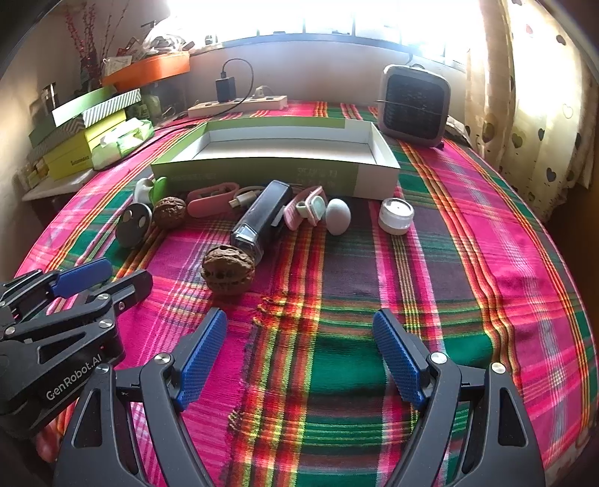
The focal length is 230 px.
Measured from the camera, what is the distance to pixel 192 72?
1.659 ft

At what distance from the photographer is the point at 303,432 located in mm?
81

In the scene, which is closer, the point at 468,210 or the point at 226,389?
the point at 226,389

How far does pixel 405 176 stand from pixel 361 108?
15.84 inches

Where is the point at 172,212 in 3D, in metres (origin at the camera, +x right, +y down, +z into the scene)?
(-0.101, -0.030, 0.163)

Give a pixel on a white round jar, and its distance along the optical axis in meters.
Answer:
(396, 216), 0.160 meters

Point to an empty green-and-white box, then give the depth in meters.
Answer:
(285, 150), 0.270 meters

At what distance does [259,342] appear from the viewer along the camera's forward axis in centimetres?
11.3

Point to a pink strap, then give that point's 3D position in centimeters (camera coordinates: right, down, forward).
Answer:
(213, 199), at (-6.9, -4.2, 17.8)

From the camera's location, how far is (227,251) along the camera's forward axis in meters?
0.124

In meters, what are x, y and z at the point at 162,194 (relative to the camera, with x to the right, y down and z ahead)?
(-0.125, -0.052, 0.182)

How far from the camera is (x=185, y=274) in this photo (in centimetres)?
14.3

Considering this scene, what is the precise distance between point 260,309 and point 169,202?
0.117 meters

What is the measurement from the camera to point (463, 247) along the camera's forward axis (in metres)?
0.159

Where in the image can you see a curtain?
[532, 94]

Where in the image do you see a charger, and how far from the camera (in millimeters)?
(225, 90), 446 millimeters

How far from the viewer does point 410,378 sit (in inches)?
2.58

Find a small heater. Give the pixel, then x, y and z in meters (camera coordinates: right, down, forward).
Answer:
(414, 105), at (0.178, -0.223, 0.271)

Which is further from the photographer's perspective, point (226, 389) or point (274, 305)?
point (274, 305)

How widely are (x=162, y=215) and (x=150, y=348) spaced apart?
105mm

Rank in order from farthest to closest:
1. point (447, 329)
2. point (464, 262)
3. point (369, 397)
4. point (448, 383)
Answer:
point (464, 262), point (447, 329), point (369, 397), point (448, 383)

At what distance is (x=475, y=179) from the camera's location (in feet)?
0.825

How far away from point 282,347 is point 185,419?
6.6 cm
